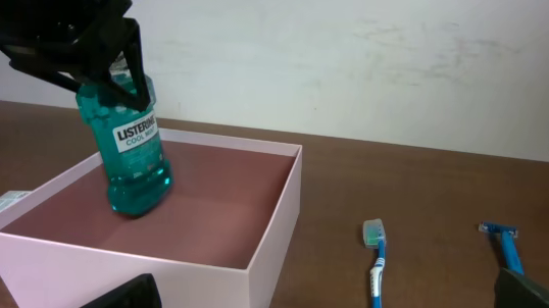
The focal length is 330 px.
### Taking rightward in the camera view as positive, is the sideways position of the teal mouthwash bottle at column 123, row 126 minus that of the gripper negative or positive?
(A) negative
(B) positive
A

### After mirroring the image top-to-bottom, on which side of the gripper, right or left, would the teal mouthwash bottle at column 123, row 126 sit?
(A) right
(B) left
B

